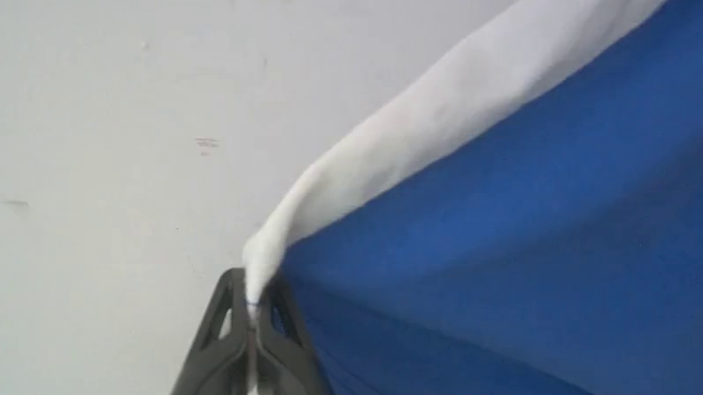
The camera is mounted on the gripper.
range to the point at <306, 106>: 372 mm
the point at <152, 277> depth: 324 mm
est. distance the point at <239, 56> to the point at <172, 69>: 54 mm
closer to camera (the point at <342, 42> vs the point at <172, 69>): the point at <172, 69>
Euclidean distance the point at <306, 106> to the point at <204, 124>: 90 mm
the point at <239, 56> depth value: 337 mm
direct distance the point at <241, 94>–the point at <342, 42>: 100 mm
